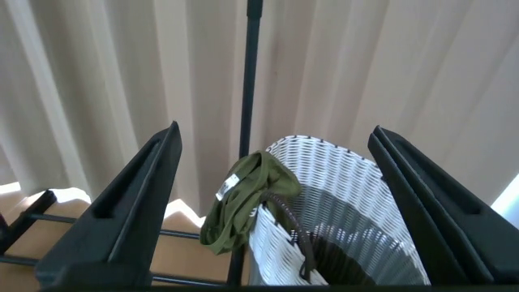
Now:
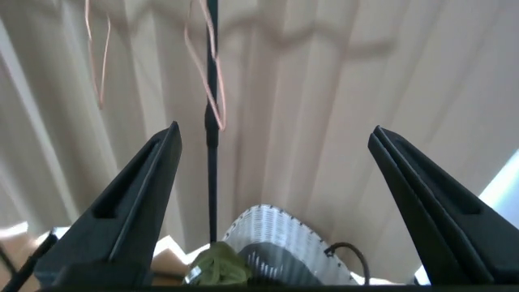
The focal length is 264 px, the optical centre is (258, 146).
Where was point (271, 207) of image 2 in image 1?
[309, 137]
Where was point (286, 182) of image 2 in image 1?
[326, 107]
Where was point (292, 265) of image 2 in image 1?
[334, 209]
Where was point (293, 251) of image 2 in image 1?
[336, 191]
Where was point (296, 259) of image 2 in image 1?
[339, 201]
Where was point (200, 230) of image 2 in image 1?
[217, 183]
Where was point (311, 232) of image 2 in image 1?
[362, 158]
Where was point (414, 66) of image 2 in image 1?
out of view
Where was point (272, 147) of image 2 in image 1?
[312, 55]
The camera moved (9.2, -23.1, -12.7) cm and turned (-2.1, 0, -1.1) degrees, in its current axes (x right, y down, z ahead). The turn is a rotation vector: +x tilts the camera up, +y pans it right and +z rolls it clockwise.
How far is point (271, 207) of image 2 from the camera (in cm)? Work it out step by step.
Match in image 1: (309, 137)
Lens distortion: small
With the camera's turn undone = (309, 137) rotated by (2.1, 0, 1.1) degrees = (309, 128)
Shift in y = 128 - 207 = -79 px
Pixels from centre = 128 - 146 = -18 px
Depth = (focal length · move down - pixels from centre · move ahead) / shift = (264 · (-23.1) - (-18) · (-12.7)) / (-79) = (-6098.4 - 228.6) / (-79) = -6327 / (-79) = 80.1 cm
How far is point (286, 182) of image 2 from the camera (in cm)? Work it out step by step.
Match in image 1: (326, 107)
Lens distortion: small
With the camera's turn undone = (326, 107) rotated by (2.1, 0, 1.1) degrees = (327, 98)
Shift in y = 98 - 182 = -84 px
Pixels from centre = 98 - 146 = -48 px
Depth = (focal length · move down - pixels from centre · move ahead) / shift = (264 · (-23.1) - (-48) · (-12.7)) / (-84) = (-6098.4 - 609.6) / (-84) = -6708 / (-84) = 79.9 cm
